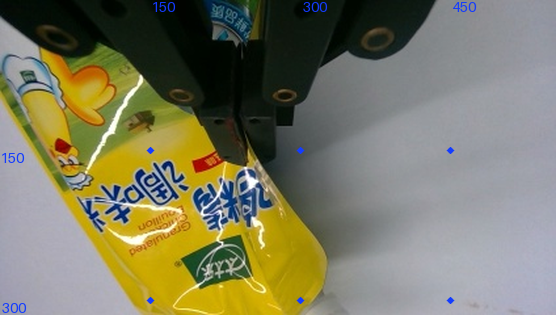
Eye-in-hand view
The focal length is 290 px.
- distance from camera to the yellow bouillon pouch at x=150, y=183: 10.6 cm.
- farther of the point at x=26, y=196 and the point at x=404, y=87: The point at x=26, y=196.
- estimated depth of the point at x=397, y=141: 10.7 cm.
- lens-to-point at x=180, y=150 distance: 10.1 cm.
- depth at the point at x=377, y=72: 10.3 cm.
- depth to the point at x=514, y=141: 9.6 cm.
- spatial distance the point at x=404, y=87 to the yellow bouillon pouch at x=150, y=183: 9.9 cm.
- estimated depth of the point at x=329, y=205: 12.1 cm.
